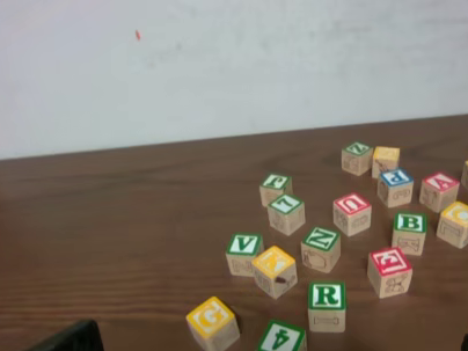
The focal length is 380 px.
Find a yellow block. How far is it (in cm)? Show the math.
Position in the image: (211, 316)
Endpoints: (194, 328), (224, 306)
Span in pixels = √((224 − 194)² + (328 − 306)²) = 37 px
True span ≈ 2.9 cm
Depth = focal length × true span / span in pixels = 380 × 2.9 / 37 = 29.8 cm
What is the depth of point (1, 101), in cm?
57.7
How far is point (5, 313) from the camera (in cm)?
36.8
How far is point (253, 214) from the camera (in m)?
0.449
